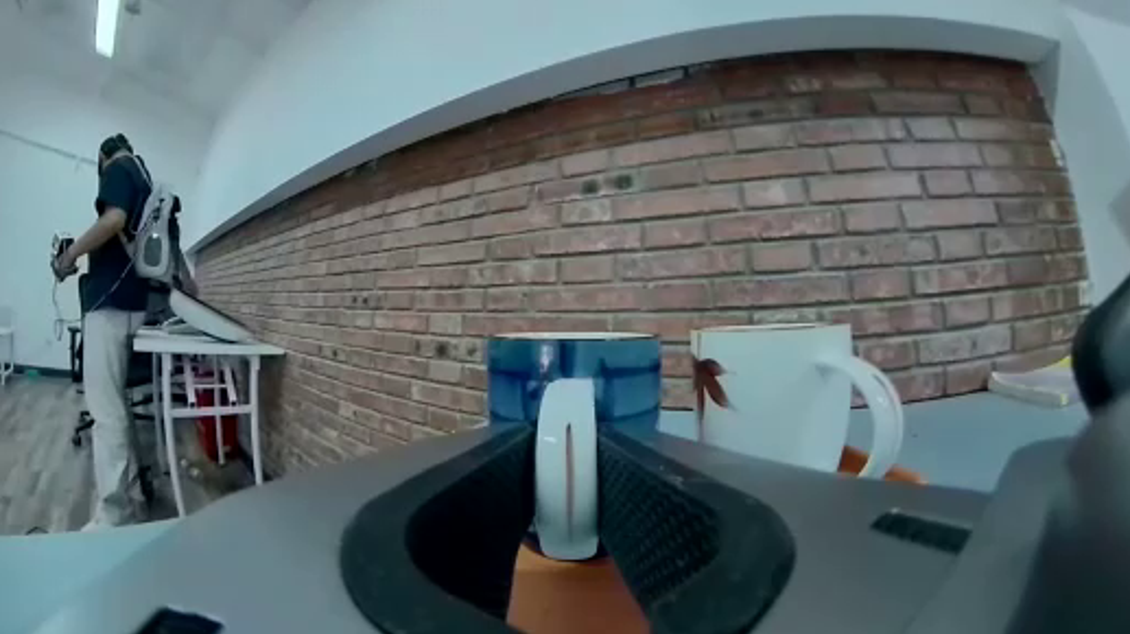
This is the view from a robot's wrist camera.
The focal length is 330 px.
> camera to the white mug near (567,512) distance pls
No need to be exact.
8 centimeters
